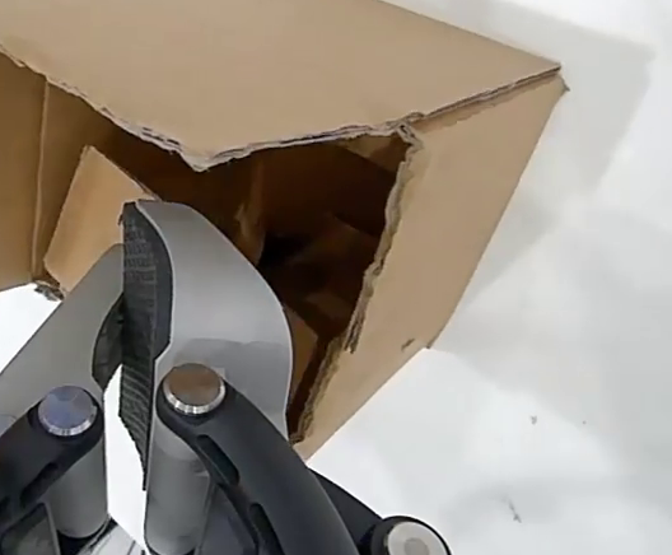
- Please compute the straight-line distance between point <652, 423> and point <196, 497>. Answer in mm. Just the number.
= 124
- Please compute the straight-line distance between point <45, 429> and point <355, 471>. Answer in mm. Just the number.
= 162
- Please compute the straight-line distance between point <555, 232> and point <248, 3>. Answer in mm. Just the number.
= 91
